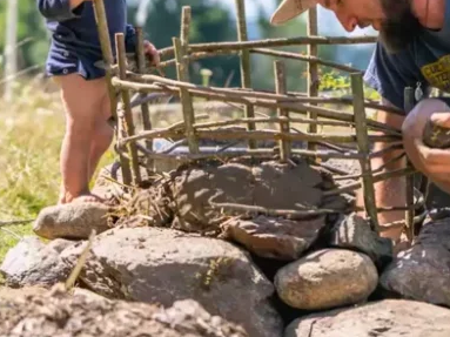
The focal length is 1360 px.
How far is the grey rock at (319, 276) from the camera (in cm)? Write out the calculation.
Edges: (274, 290), (376, 268)
Actual size: about 29.4 cm
Size in pixels = sqrt((376 - 274)^2 + (290 - 268)^2) = 104 px
Depth = focal length * actual size / size in pixels = 1360 * 29.4 / 104 = 384.5 cm
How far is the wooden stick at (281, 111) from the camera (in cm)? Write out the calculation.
Edges: (279, 60), (285, 160)
Actual size: about 30.7 cm
Size in pixels = sqrt((285 - 279)^2 + (160 - 60)^2) = 100 px
Depth = focal length * actual size / size in pixels = 1360 * 30.7 / 100 = 417.5 cm
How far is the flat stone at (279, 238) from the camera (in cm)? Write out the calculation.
Edges: (221, 234), (318, 237)
Actual size: about 28.6 cm
Size in pixels = sqrt((318 - 221)^2 + (237 - 234)^2) = 97 px
Depth = focal length * actual size / size in pixels = 1360 * 28.6 / 97 = 401.0 cm
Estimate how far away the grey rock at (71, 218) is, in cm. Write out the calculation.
Edges: (33, 230), (110, 211)
Actual size: about 26.6 cm
Size in pixels = sqrt((110 - 33)^2 + (230 - 211)^2) = 79 px
Depth = focal length * actual size / size in pixels = 1360 * 26.6 / 79 = 457.9 cm
